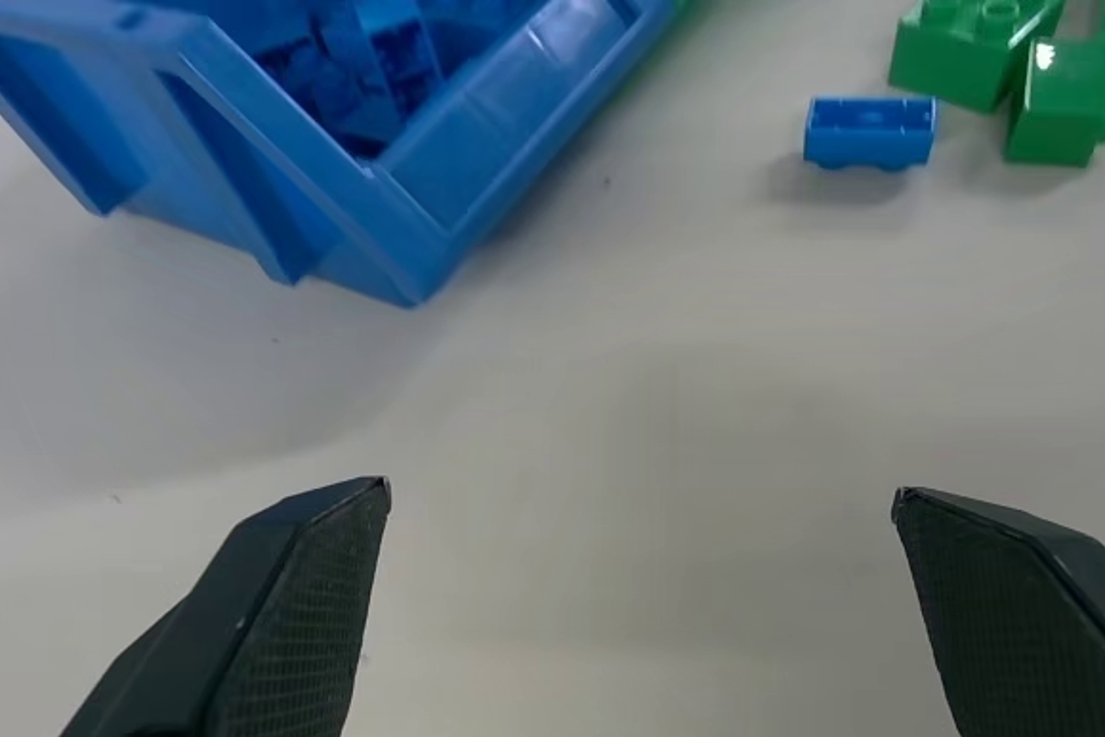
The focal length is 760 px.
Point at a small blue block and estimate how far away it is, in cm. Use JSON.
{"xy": [888, 134], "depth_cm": 19.5}
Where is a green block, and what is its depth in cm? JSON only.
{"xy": [1067, 109], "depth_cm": 18.7}
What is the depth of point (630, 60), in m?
0.211
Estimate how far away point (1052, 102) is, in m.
0.190
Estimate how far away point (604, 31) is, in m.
0.202
